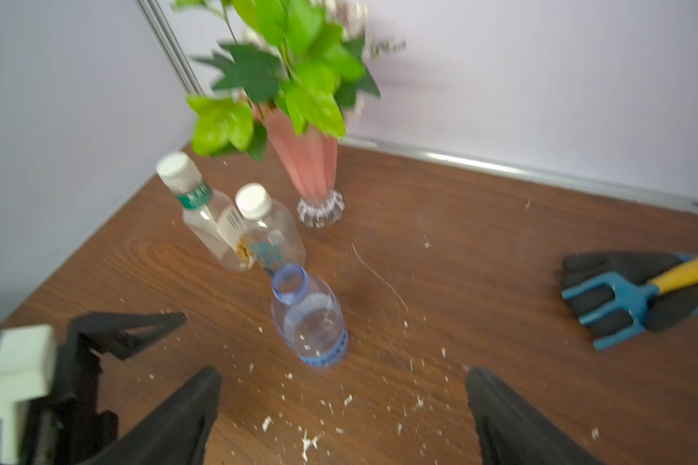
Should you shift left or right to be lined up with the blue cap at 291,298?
Easy: left.
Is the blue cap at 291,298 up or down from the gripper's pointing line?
Move the gripper down.
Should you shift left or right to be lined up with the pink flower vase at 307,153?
Easy: left.
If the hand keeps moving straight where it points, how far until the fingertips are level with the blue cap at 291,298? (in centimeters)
Approx. 11.8 cm.
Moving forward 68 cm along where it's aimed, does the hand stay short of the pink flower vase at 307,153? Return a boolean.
False
